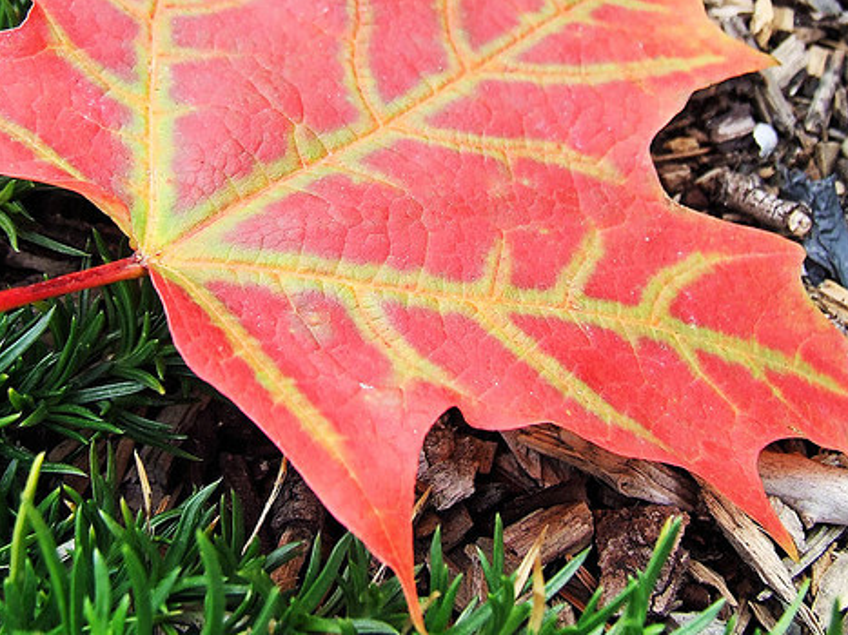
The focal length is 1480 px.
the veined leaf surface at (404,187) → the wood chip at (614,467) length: 3.6 centimetres.
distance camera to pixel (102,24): 14.5 centimetres.
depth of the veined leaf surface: 14.1 centimetres.
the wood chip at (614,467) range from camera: 14.9 centimetres.
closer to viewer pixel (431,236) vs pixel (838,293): Pixel (431,236).
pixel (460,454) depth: 15.0 centimetres.
